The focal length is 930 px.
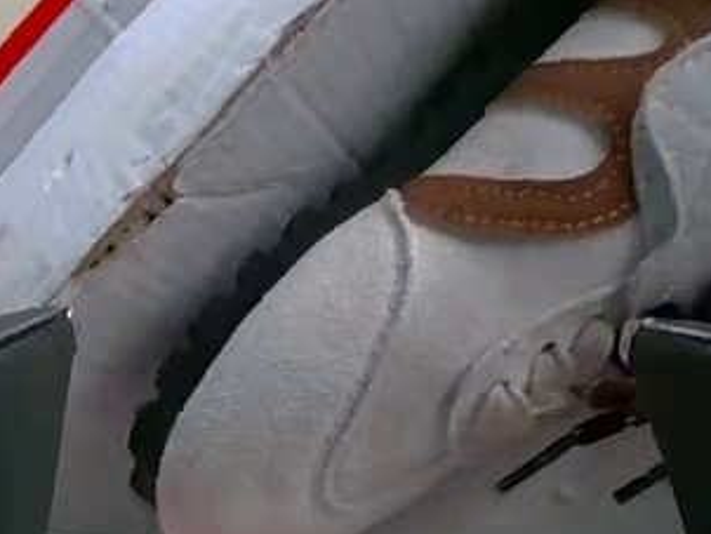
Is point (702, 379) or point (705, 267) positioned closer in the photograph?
point (702, 379)

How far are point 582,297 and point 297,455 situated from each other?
4.7 cm

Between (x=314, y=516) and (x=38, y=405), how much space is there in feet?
0.213

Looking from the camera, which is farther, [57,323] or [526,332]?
[526,332]

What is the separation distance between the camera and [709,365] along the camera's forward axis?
86 millimetres

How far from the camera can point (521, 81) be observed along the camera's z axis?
0.486 feet

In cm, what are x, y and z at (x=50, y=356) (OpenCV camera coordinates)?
(-3.0, 0.9, 8.9)

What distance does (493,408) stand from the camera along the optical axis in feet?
0.450

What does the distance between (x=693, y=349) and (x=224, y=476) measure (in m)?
0.073

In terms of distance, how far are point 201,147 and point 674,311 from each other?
0.074 metres

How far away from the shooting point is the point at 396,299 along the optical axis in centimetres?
13.4

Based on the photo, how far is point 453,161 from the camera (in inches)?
5.73

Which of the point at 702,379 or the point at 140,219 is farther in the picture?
the point at 140,219

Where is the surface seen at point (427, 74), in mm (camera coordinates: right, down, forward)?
(12, -33, 161)

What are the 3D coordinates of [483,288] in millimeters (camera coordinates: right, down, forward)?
(18, 3, 134)

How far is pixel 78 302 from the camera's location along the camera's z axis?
0.471ft

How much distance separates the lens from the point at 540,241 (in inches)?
5.26

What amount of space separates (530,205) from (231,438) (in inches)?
2.16

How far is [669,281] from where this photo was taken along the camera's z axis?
0.133 metres

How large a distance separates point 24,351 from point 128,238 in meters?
0.064

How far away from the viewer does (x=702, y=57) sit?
13.3 centimetres
